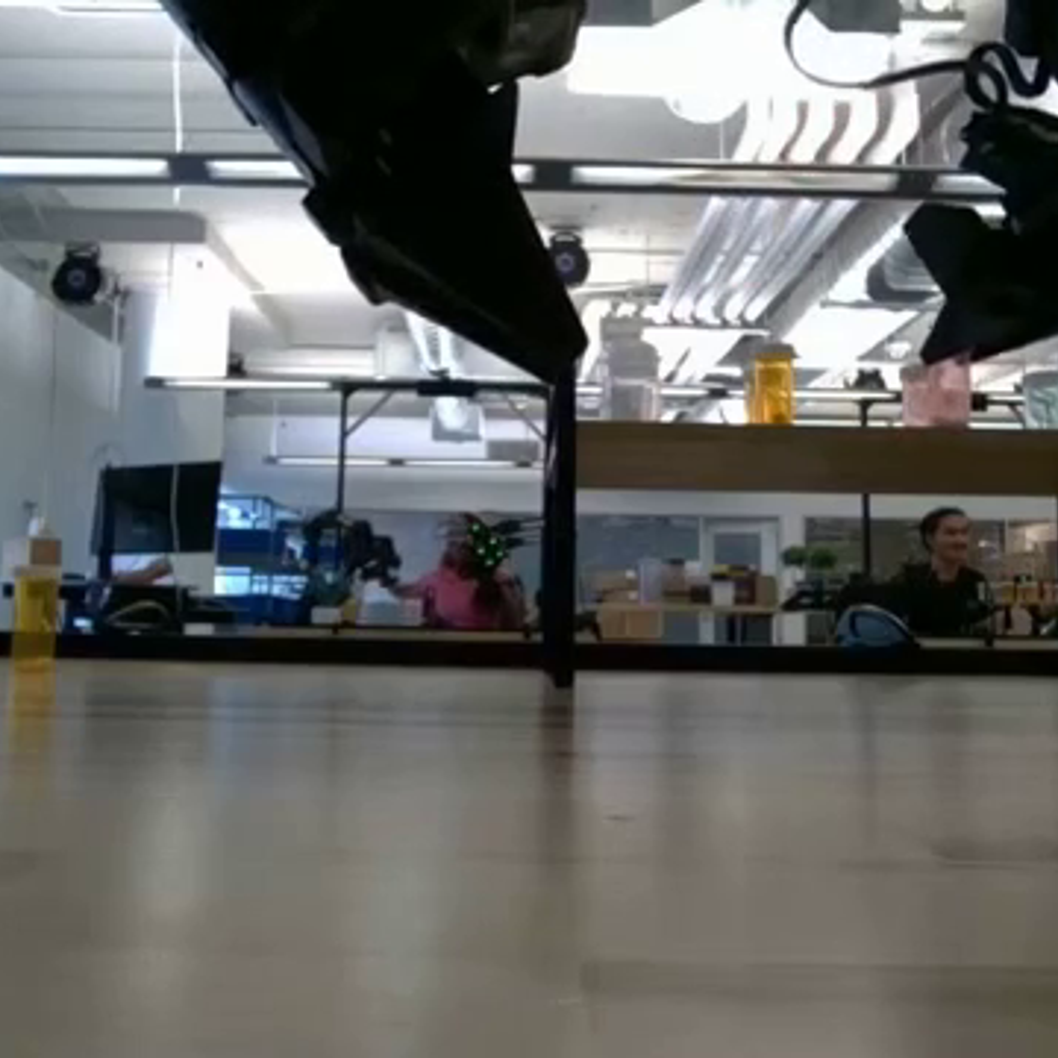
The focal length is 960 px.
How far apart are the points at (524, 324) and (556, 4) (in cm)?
10.1
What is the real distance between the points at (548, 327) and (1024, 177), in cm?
36.0
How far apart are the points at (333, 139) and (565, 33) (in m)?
0.133
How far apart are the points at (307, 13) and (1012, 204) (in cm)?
40.8
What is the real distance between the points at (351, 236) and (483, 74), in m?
0.080
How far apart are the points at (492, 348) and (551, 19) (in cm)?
10.7
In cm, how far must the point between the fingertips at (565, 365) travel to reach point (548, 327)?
2.9
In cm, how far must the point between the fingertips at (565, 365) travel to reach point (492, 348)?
3.1
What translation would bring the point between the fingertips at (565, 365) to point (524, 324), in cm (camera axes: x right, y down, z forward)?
-1.5, -0.8, -2.9
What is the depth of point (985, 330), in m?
0.541
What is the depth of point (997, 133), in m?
0.511
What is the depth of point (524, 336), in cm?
30.2
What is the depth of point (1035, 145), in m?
0.513
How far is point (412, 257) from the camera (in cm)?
28.4
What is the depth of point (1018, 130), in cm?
51.4
